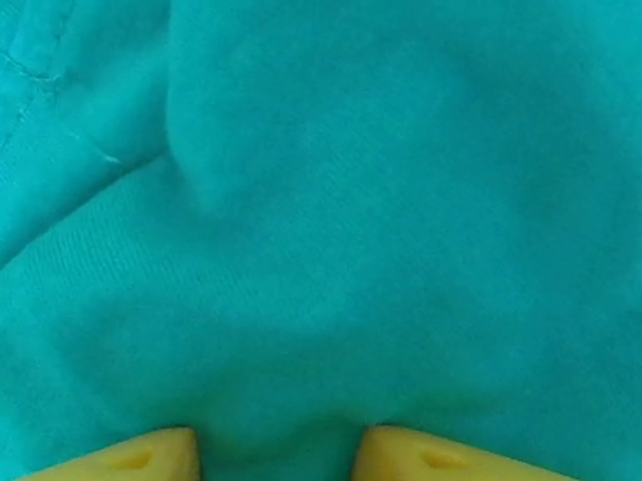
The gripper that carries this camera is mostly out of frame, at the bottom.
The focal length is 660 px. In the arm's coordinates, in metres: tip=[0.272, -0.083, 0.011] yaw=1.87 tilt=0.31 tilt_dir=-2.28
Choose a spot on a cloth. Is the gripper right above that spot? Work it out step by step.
Cloth: pixel (285, 133)
Spot straight below the gripper: (286, 462)
Offset right in the image ≈ 0.001 m
Offset up in the image ≈ 0.046 m
Image right, in the arm's axes = (cos(yaw), sin(yaw)) = (cos(1.87), sin(1.87)) = (-0.295, 0.956)
Image up, in the arm's axes = (-sin(yaw), cos(yaw)) = (-0.956, -0.295)
Move = offset right × image right + offset up × image up = 0.001 × (-0.295, 0.956) + 0.046 × (-0.956, -0.295) = (-0.044, -0.013) m
Target = tip + move = (0.272, -0.083) + (-0.044, -0.013) = (0.228, -0.096) m
Distance to move = √((-0.044)² + (-0.013)²) = 0.046 m
Lined up (within 0.02 m)? 0.046 ≥ 0.02, so no
